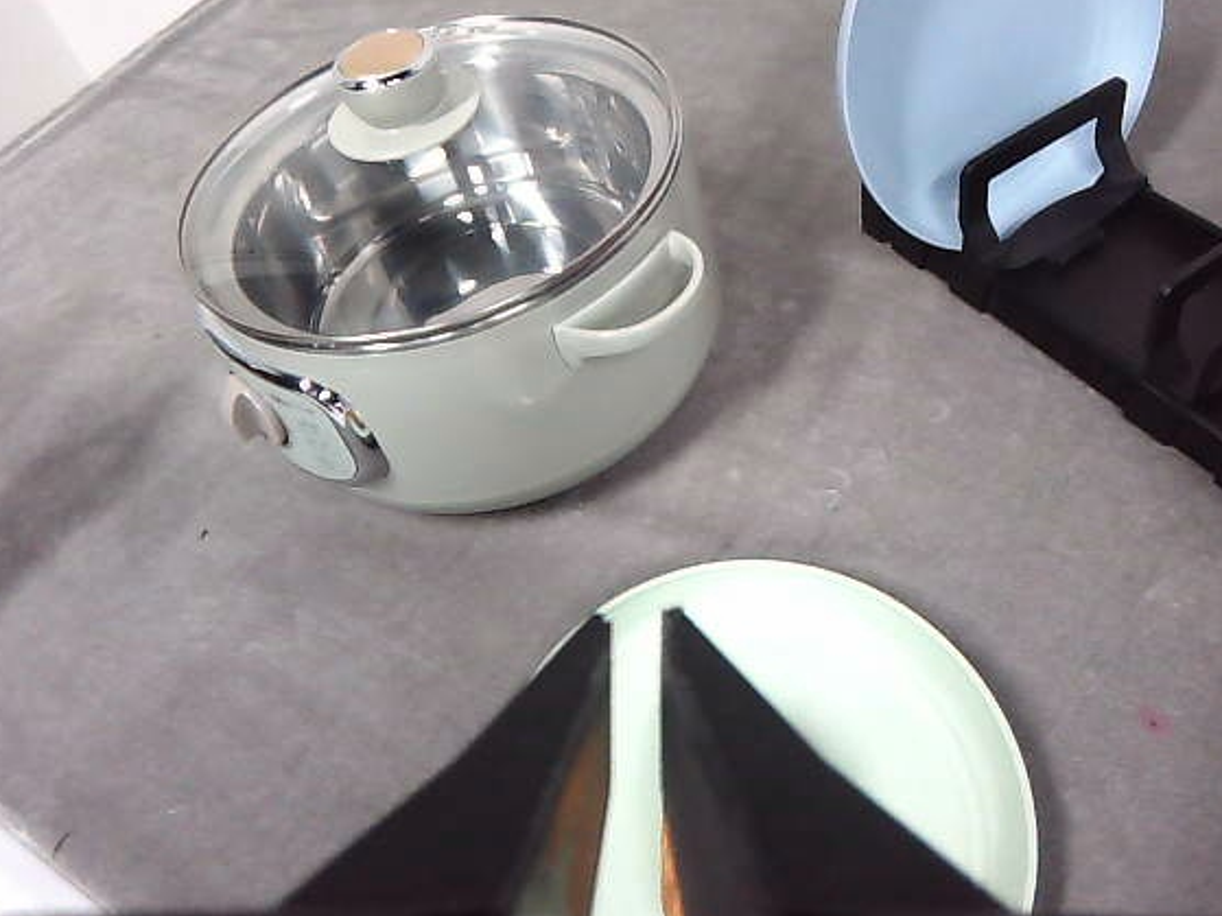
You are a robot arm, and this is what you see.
> Is the steamer's width bigger than 10 cm? True or false?
true
> If I drew a straight line from the green plate seen at x=901, y=740 to the blue plate seen at x=995, y=40, how long would it be (centimetres)? Leave out the unit.
34.8
